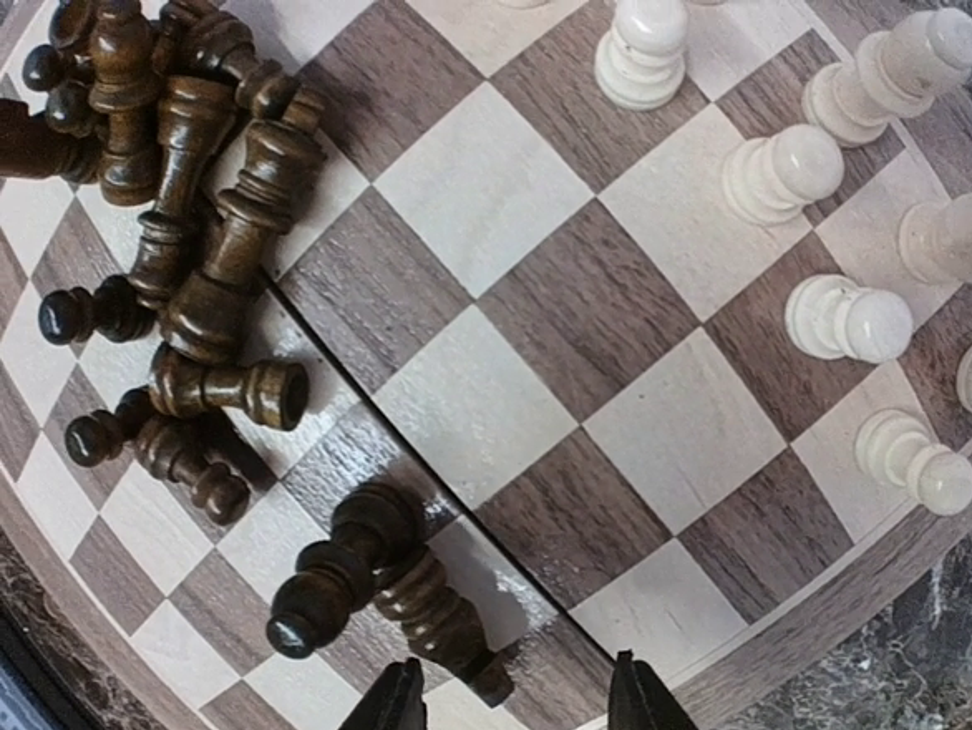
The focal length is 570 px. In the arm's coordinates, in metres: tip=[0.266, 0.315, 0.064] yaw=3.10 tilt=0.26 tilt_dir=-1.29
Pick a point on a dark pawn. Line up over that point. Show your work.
Dark pawn: pixel (75, 314)
Spot straight below the gripper: (527, 616)
Error right in the image ≈ -0.088 m
Error up in the image ≈ 0.069 m
Image right, in the arm's axes = (cos(yaw), sin(yaw)) = (cos(3.10), sin(3.10)) = (-0.999, 0.042)
Image up, in the arm's axes = (-sin(yaw), cos(yaw)) = (-0.042, -0.999)
Move = error right × image right + error up × image up = -0.088 × (-0.999, 0.042) + 0.069 × (-0.042, -0.999) = (0.085, -0.073) m
Target = tip + move = (0.266, 0.315) + (0.085, -0.073) = (0.351, 0.242) m
Distance to move = √(0.085² + (-0.073)²) = 0.112 m
Lined up already (within 0.02 m)? 0.112 ≥ 0.02, so no
